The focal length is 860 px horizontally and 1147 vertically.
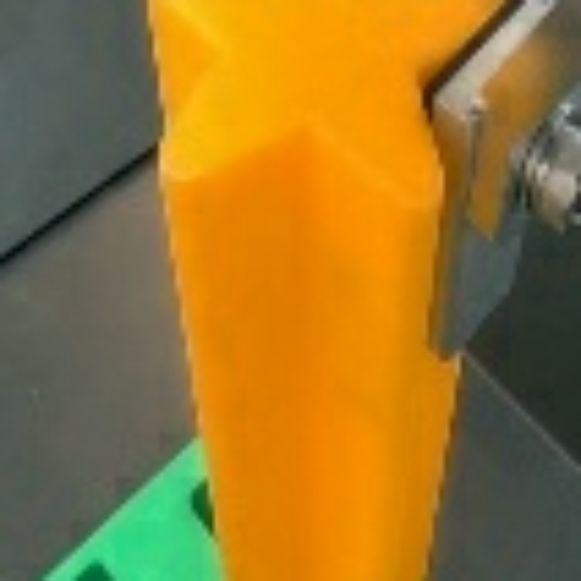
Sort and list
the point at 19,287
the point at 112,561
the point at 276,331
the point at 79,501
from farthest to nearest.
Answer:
the point at 19,287
the point at 79,501
the point at 112,561
the point at 276,331

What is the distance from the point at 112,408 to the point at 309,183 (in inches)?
14.86

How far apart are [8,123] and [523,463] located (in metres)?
0.34

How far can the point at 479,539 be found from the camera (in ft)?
1.41

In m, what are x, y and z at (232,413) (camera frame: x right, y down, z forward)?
(-0.009, 0.015, 0.139)

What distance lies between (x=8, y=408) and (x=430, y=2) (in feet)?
1.32

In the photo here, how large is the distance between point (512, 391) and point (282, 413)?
35.6 cm

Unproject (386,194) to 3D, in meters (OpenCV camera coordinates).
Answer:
(0.012, -0.009, 0.107)

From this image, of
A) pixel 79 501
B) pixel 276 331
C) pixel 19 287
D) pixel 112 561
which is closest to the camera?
pixel 276 331

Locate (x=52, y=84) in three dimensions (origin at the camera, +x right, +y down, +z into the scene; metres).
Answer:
(-0.149, -0.096, 0.552)

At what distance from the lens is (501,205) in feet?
0.37

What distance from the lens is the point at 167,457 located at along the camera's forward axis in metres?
0.46

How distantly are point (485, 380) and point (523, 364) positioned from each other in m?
0.03

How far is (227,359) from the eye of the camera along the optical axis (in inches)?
5.15

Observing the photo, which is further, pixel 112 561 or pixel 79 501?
pixel 79 501

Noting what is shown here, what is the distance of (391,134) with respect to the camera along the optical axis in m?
0.11

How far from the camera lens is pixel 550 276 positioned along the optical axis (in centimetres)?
43.6

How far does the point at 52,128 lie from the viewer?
0.55 m

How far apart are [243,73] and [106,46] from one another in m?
0.48

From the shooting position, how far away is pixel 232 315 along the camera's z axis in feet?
0.41

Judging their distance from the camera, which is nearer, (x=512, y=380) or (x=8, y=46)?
(x=512, y=380)

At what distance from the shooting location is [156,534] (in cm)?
37.7
